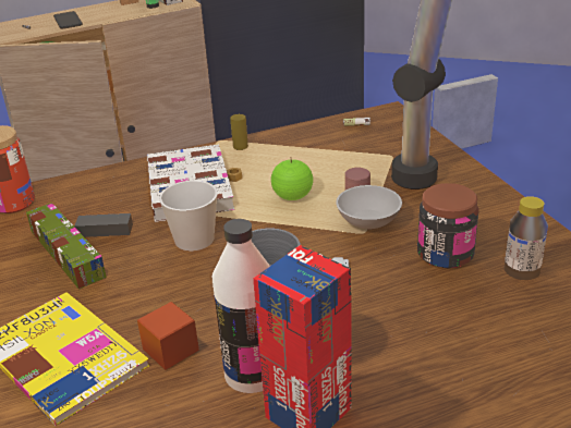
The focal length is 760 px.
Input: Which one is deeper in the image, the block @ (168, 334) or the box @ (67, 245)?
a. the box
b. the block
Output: a.
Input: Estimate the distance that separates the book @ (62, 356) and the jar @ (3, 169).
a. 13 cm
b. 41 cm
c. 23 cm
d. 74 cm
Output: b.
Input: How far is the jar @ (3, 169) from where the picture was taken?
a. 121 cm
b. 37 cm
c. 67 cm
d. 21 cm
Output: a.
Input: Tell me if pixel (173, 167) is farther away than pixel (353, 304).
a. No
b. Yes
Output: b.
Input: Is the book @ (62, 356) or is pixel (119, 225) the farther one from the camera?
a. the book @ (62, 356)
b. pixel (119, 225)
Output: b.
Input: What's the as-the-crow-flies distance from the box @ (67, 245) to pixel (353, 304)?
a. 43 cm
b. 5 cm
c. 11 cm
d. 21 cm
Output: a.
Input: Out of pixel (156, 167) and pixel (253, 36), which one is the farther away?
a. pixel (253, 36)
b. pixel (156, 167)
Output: a.
